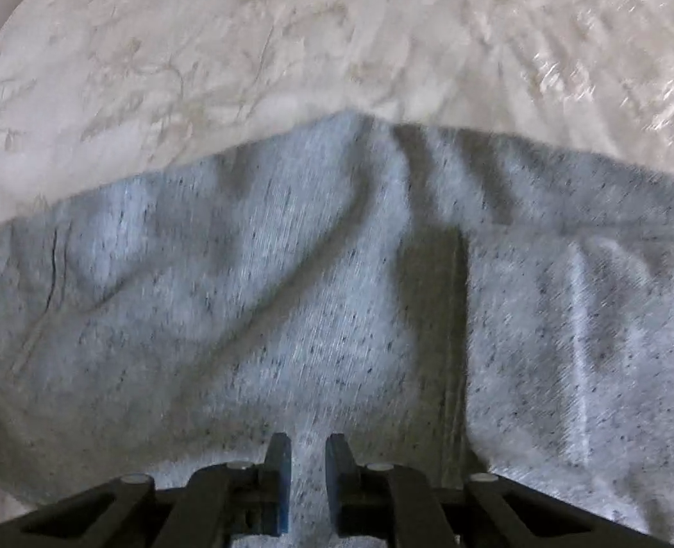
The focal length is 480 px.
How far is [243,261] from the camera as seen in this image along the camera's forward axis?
0.226m

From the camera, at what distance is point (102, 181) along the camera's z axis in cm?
29.2

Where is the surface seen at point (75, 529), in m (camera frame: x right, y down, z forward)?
(-0.045, 0.043, 0.065)

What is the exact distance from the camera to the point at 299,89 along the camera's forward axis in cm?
29.7

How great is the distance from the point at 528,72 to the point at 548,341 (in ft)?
0.633

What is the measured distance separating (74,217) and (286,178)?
129mm

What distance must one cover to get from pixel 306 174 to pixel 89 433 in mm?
169

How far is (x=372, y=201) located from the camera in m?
0.226

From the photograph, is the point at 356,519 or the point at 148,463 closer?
the point at 356,519

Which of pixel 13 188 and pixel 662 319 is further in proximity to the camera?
pixel 13 188

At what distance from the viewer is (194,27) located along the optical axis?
0.370m

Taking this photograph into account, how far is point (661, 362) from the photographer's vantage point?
6.39 inches

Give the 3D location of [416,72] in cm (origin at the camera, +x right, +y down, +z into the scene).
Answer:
(5.3, -13.3, 29.2)

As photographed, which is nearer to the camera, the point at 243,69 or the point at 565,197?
the point at 565,197

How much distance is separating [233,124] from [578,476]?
0.881 ft

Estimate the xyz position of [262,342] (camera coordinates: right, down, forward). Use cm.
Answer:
(-3.2, 2.9, 20.2)

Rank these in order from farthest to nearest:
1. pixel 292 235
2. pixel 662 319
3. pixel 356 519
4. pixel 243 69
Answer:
pixel 243 69, pixel 292 235, pixel 662 319, pixel 356 519

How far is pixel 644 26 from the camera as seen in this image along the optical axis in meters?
0.289

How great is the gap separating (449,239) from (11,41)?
71.1cm

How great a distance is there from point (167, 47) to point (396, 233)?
11.28 inches

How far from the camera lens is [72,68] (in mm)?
401

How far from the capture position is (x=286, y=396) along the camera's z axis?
0.620ft

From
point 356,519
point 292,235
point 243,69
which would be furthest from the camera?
point 243,69
